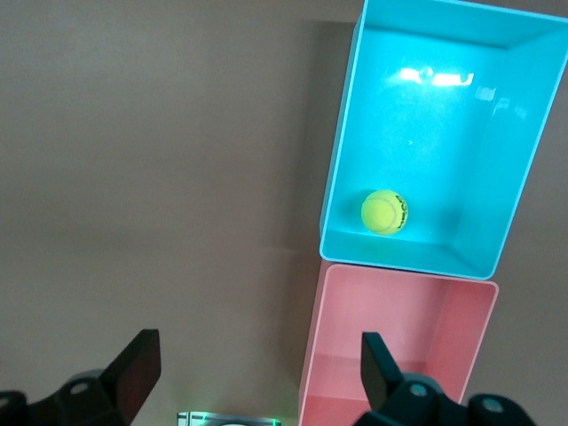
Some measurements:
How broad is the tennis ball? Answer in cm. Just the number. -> 6.3
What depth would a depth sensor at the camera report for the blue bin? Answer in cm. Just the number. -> 44.6
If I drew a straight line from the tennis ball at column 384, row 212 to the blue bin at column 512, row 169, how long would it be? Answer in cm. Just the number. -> 17.2
